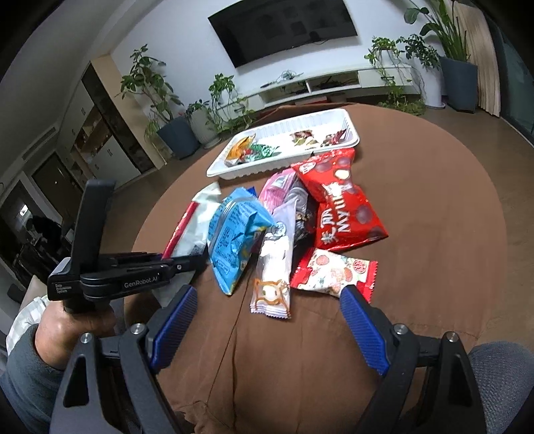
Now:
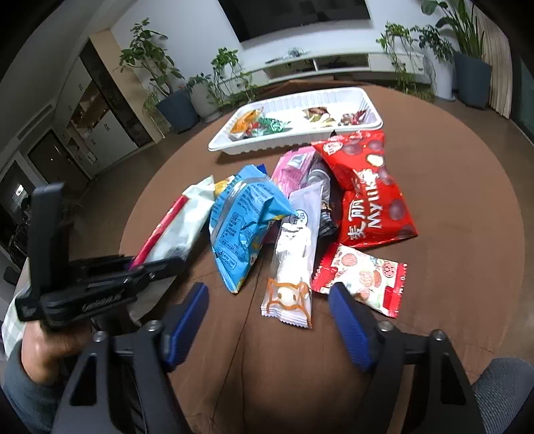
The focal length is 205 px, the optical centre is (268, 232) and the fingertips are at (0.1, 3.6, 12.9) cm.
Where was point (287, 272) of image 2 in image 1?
[270, 273]
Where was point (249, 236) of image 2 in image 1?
[238, 245]
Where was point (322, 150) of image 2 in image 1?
[298, 170]
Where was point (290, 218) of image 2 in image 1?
[271, 228]
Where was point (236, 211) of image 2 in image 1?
[228, 226]
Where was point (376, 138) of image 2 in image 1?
[345, 155]
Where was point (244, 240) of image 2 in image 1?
[234, 249]
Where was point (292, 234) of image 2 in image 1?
[274, 241]
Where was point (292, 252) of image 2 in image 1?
[273, 256]
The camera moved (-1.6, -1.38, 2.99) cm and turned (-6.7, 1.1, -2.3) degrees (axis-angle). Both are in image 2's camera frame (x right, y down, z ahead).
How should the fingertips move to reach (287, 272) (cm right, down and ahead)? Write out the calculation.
Match in image 1: (270, 273)
Lens distortion: small
Without the rotation = (270, 273) rotated by (6.7, -1.1, 2.3) degrees = (265, 249)
Shift in y = 249 - 272 = -23 px
Pixels from centre = 249 - 232 = 17 px
Depth = (focal length * move down - pixels from centre * move ahead) / shift = (205 * (-1.38) - 17 * 2.99) / (-23) = (-282.9 - 50.83) / (-23) = -333.73 / (-23) = 14.5 cm
Right of the camera = (x - centre x) * depth / focal length = (287 - 268) * 14.5 / 205 = 1.3 cm
Down from the camera = (y - centre y) * depth / focal length = (272 - 232) * 14.5 / 205 = 2.8 cm
From the fingertips = (right, down, depth) - fingertips = (1.3, 2.8, 14.5) - (0.1, 3.6, 12.9) = (1.2, -0.8, 1.6) cm
Between the fingers? no
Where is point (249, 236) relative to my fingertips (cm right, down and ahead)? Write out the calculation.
Match in image 1: (238, 245)
Lens distortion: small
Without the rotation = (238, 245) rotated by (6.7, -1.1, 2.3) degrees = (234, 220)
Shift in y = 220 - 236 = -16 px
Pixels from centre = 220 - 232 = -12 px
Depth = (focal length * move down - pixels from centre * move ahead) / shift = (205 * (-1.38) - (-12) * 2.99) / (-16) = (-282.9 - (-35.88)) / (-16) = -247.02 / (-16) = 15.4 cm
Right of the camera = (x - centre x) * depth / focal length = (249 - 268) * 15.4 / 205 = -1.4 cm
Down from the camera = (y - centre y) * depth / focal length = (236 - 232) * 15.4 / 205 = 0.3 cm
From the fingertips = (right, down, depth) - fingertips = (-1.4, 0.3, 15.4) - (0.1, 3.6, 12.9) = (-1.5, -3.3, 2.5) cm
Between the fingers? no
